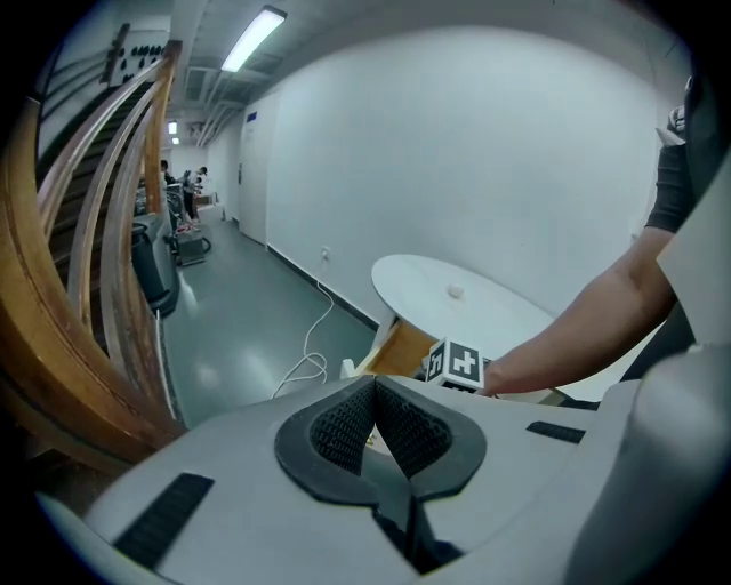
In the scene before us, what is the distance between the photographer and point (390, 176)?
88.6 cm

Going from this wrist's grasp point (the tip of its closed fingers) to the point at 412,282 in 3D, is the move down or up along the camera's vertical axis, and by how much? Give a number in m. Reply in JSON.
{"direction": "up", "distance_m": 0.082}

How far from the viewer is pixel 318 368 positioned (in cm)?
98.9

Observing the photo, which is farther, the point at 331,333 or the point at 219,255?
the point at 219,255

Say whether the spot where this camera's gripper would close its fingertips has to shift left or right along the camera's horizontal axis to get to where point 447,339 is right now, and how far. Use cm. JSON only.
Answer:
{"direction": "right", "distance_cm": 10.8}

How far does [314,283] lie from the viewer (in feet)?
5.386

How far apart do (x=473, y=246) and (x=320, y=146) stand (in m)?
1.325

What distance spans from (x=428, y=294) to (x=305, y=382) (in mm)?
857

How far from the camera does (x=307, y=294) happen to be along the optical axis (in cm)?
156.1

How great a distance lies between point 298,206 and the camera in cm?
145.5

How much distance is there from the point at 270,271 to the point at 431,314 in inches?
73.32

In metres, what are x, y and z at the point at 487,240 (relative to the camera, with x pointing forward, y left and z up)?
(0.714, -0.555, 0.245)

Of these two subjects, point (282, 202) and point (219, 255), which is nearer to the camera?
point (282, 202)

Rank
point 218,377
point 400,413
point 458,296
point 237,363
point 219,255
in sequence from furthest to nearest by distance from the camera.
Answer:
point 219,255, point 237,363, point 218,377, point 458,296, point 400,413

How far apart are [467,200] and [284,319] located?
4.639 feet

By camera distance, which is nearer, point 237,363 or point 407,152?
point 407,152

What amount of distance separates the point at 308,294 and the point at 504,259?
1.498 meters

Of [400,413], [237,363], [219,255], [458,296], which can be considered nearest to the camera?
[400,413]

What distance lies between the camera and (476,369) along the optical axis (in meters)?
0.211

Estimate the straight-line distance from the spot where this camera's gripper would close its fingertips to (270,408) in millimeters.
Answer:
72

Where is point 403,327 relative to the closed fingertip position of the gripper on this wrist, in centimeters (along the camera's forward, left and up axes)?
(45.5, -10.4, -6.5)

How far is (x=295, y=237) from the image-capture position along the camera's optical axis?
1.632 metres

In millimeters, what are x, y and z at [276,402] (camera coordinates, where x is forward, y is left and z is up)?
(63, 41, -49)

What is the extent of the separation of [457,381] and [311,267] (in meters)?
1.628

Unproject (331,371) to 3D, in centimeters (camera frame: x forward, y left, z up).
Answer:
(99.0, 23.6, -49.1)

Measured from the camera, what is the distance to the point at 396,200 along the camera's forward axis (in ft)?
3.013

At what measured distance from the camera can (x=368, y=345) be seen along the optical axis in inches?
48.09
